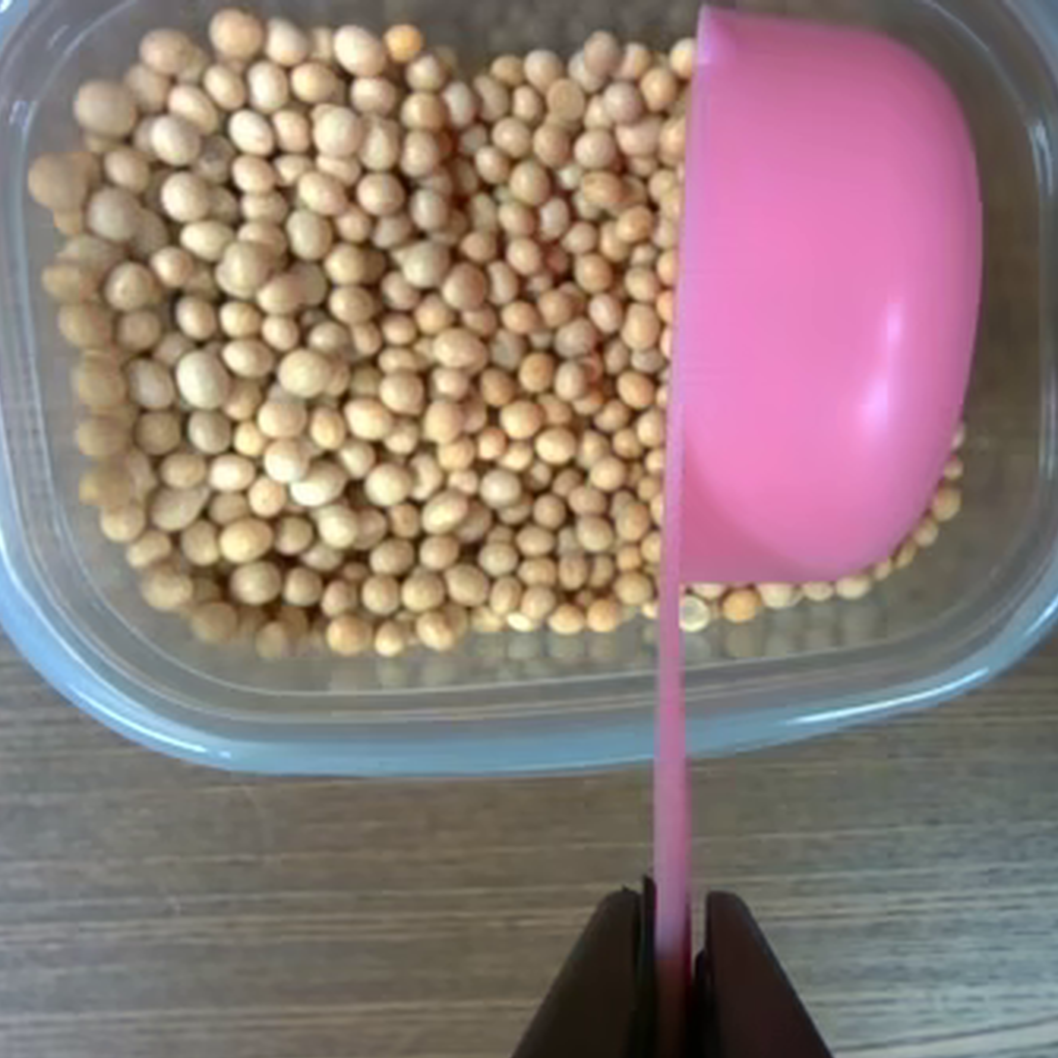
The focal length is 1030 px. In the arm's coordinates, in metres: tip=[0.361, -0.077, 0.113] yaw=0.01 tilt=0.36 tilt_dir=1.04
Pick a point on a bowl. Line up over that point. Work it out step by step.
Bowl: at (529, 705)
Going straight down, the gripper lands at: (603, 761)
Gap right in the image ≈ -0.011 m
Gap up in the image ≈ 0.007 m
Image right, in the arm's axes = (cos(yaw), sin(yaw)) = (cos(0.01), sin(0.01)) = (1.000, 0.010)
Image up, in the arm's axes = (-sin(yaw), cos(yaw)) = (-0.010, 1.000)
Move = gap right · image right + gap up · image up = -0.011 · (1.000, 0.010) + 0.007 · (-0.010, 1.000) = (-0.011, 0.007) m
Goal = tip + move = (0.361, -0.077) + (-0.011, 0.007) = (0.350, -0.070) m
Distance to move = √((-0.011)² + 0.007²) = 0.013 m
Lined up before the move (within 0.02 m)? 0.013 < 0.02, so yes
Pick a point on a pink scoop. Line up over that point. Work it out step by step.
Pink scoop: at (829, 254)
Going straight down, the gripper lands at: (603, 761)
Gap right in the image ≈ 0.018 m
Gap up in the image ≈ 0.065 m
Image right, in the arm's axes = (cos(yaw), sin(yaw)) = (cos(0.01), sin(0.01)) = (1.000, 0.010)
Image up, in the arm's axes = (-sin(yaw), cos(yaw)) = (-0.010, 1.000)
Move = gap right · image right + gap up · image up = 0.018 · (1.000, 0.010) + 0.065 · (-0.010, 1.000) = (0.017, 0.065) m
Goal = tip + move = (0.361, -0.077) + (0.017, 0.065) = (0.378, -0.012) m
Distance to move = √(0.017² + 0.065²) = 0.067 m
Lined up before the move (within 0.02 m)? 0.067 ≥ 0.02, so no
